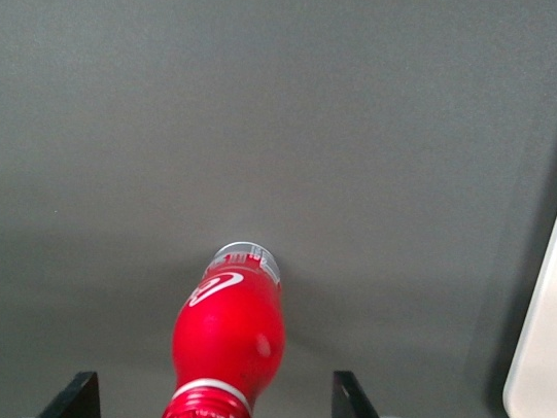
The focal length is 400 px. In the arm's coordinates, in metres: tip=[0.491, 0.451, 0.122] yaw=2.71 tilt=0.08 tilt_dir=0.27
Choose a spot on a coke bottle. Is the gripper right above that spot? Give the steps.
Coke bottle: at (223, 384)
Going straight down, the gripper lands at: (211, 378)
Gap right in the image ≈ 0.007 m
Gap up in the image ≈ 0.010 m
Image right, in the arm's axes = (cos(yaw), sin(yaw)) = (cos(2.71), sin(2.71)) = (-0.908, 0.418)
Image up, in the arm's axes = (-sin(yaw), cos(yaw)) = (-0.418, -0.908)
Move = gap right × image right + gap up × image up = 0.007 × (-0.908, 0.418) + 0.010 × (-0.418, -0.908) = (-0.011, -0.006) m
New position = tip + move = (0.491, 0.451) + (-0.011, -0.006) = (0.480, 0.445) m
Distance to move = √((-0.011)² + (-0.006)²) = 0.013 m
Lined up (within 0.02 m)? 0.013 < 0.02, so yes
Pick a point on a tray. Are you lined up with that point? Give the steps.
Tray: at (537, 345)
Going straight down, the gripper lands at: (211, 378)
Gap right in the image ≈ 0.218 m
Gap up in the image ≈ -0.048 m (as if seen from straight overhead; perspective puts the point's pixel above the landing spot)
Image right, in the arm's axes = (cos(yaw), sin(yaw)) = (cos(2.71), sin(2.71)) = (-0.908, 0.418)
Image up, in the arm's axes = (-sin(yaw), cos(yaw)) = (-0.418, -0.908)
Move = gap right × image right + gap up × image up = 0.218 × (-0.908, 0.418) + (-0.048) × (-0.418, -0.908) = (-0.178, 0.135) m
New position = tip + move = (0.491, 0.451) + (-0.178, 0.135) = (0.313, 0.586) m
Distance to move = √((-0.178)² + 0.135²) = 0.223 m
Lined up (within 0.02 m)? 0.223 ≥ 0.02, so no
